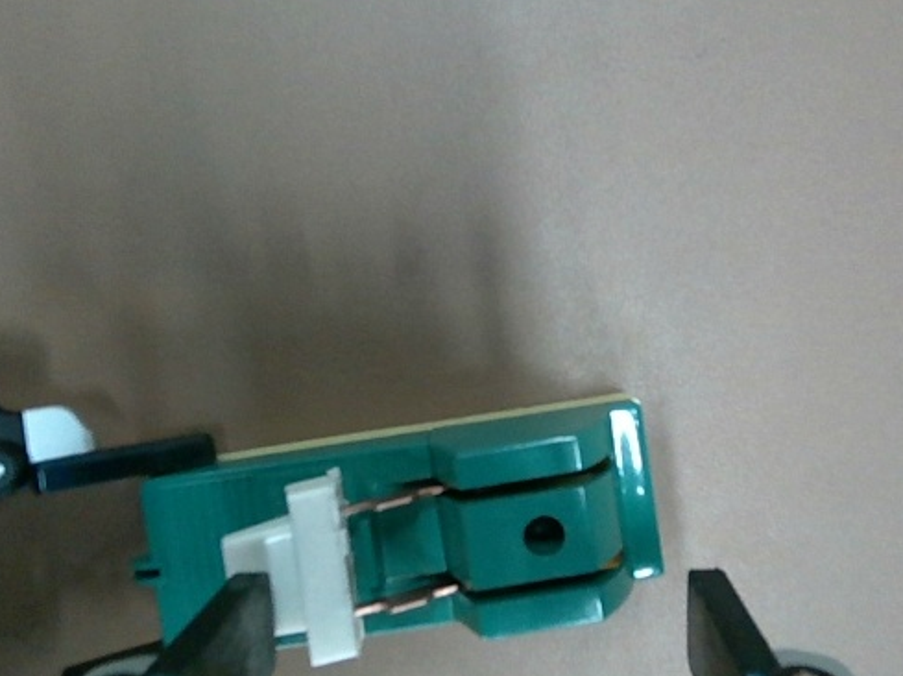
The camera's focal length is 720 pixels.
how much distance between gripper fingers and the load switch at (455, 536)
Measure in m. 0.02
